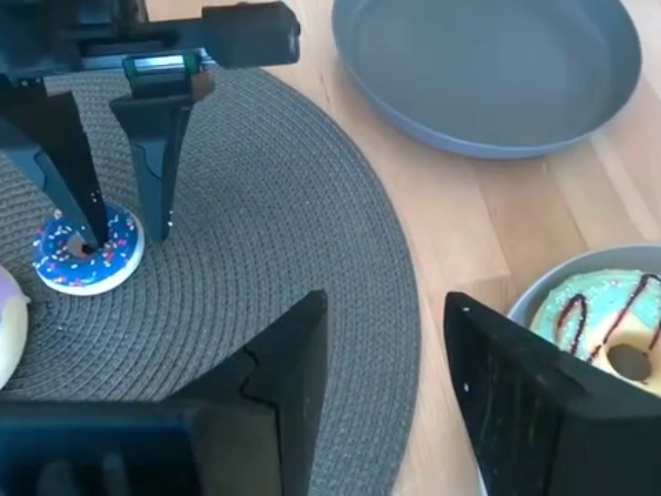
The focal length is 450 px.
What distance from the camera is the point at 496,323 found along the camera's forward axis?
0.086 meters

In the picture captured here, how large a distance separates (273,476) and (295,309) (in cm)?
3.8

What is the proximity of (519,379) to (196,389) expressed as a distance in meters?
0.048

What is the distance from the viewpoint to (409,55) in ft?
0.943

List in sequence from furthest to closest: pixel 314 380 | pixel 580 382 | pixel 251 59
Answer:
pixel 251 59 → pixel 314 380 → pixel 580 382

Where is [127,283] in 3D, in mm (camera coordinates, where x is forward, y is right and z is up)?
(221, -99, -17)

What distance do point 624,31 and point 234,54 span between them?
26.6 cm

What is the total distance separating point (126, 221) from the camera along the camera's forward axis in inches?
8.60

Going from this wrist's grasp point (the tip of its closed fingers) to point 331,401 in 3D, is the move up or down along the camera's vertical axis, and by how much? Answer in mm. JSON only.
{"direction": "down", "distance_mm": 50}

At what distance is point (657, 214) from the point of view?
0.796ft

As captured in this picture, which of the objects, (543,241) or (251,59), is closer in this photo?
(251,59)

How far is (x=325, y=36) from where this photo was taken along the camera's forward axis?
0.299 meters

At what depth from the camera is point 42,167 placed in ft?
0.611

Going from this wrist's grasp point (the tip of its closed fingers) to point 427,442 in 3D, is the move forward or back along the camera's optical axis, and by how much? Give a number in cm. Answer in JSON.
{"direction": "forward", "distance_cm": 8.3}

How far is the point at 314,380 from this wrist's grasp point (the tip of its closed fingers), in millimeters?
28

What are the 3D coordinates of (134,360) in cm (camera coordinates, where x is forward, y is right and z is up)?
(20.5, -8.9, -5.1)

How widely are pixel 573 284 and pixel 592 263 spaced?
0.022m

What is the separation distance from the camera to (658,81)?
0.937 feet

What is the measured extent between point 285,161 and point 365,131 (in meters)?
0.052

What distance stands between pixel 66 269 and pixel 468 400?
0.618 feet

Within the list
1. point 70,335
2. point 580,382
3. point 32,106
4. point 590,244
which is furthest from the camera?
point 590,244

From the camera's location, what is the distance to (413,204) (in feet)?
0.797

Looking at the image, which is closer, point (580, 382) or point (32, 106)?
point (580, 382)

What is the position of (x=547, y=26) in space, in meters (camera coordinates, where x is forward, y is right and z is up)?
(0.300, 0.149, 0.152)

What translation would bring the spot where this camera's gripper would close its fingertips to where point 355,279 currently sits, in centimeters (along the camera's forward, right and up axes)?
(11.4, -0.2, 0.3)

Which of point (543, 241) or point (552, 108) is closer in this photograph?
point (543, 241)

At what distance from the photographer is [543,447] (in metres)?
0.061
